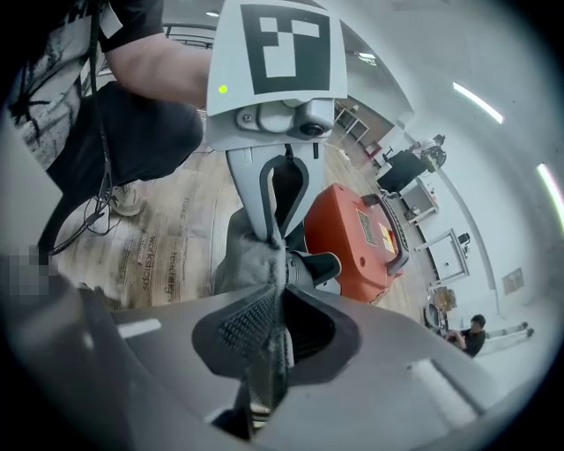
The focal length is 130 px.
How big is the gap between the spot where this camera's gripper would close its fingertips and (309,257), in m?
0.065

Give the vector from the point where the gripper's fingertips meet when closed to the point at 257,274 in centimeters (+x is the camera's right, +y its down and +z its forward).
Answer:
(-1.9, 0.3, 2.5)

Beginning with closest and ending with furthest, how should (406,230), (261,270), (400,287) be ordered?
(261,270)
(400,287)
(406,230)

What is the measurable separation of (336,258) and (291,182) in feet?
0.310

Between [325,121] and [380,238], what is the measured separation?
222 mm

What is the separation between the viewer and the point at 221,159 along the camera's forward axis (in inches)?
29.32

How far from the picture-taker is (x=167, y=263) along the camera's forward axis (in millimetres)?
384

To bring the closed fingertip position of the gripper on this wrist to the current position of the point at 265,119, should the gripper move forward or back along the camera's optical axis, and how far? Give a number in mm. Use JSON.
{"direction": "back", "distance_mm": 23}

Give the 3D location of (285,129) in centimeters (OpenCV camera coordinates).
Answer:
(0.2, -7.0, 9.2)

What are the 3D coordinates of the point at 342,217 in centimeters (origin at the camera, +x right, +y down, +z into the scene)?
(8.0, -0.4, 16.9)

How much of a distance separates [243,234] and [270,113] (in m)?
0.126

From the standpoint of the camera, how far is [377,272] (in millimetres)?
161

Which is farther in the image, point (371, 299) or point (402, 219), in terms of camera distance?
point (402, 219)

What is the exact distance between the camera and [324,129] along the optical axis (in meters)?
0.093

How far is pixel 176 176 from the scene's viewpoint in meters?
0.555

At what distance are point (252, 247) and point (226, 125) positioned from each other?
0.397ft

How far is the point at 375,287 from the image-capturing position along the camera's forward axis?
159mm

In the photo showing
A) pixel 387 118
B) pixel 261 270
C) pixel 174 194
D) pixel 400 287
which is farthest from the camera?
pixel 387 118

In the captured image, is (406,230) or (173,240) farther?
(406,230)

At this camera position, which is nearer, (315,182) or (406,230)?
(315,182)

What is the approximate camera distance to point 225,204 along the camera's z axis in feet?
2.019

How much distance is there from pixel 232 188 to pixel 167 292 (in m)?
0.552

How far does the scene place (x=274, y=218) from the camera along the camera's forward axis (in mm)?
151

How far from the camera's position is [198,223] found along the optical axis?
1.683 feet

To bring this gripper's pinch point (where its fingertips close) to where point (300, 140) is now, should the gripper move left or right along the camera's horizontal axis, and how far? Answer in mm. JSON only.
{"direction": "right", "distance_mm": 22}

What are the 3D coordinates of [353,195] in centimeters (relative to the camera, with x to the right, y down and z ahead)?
(13.1, -4.4, 22.7)
